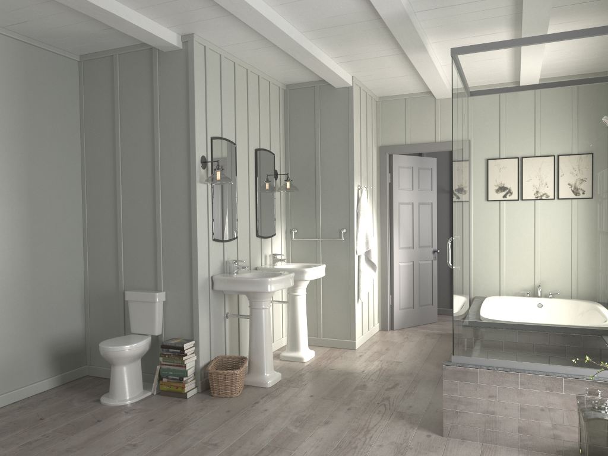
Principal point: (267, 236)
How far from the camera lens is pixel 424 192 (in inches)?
258

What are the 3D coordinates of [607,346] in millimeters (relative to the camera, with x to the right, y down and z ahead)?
(1860, 602, 2868)

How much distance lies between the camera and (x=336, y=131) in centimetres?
540

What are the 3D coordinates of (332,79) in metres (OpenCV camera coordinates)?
(0.63, -1.51, 5.05)

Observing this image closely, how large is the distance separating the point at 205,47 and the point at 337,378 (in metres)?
2.92

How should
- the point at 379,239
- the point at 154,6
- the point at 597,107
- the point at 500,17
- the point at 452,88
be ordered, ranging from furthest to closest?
the point at 379,239, the point at 500,17, the point at 154,6, the point at 452,88, the point at 597,107

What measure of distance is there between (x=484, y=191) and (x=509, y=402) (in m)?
1.24

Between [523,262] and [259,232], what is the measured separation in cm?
254

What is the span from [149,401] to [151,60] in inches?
105

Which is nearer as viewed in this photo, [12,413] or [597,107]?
[597,107]

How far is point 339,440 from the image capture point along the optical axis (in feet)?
10.5

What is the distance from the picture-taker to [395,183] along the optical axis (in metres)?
6.25

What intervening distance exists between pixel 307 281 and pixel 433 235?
2452mm

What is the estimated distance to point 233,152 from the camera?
180 inches

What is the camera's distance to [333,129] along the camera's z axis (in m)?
5.41

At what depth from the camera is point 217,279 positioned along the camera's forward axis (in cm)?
420

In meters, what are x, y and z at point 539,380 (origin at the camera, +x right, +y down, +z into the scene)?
(1.54, 0.82, 2.98)

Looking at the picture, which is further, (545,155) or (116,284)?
(116,284)

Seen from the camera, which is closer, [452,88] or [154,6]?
[452,88]

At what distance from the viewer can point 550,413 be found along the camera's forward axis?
9.71 feet

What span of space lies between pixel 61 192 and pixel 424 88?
397 centimetres

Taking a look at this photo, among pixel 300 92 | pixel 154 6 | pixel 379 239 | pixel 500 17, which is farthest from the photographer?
pixel 379 239

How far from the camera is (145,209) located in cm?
429
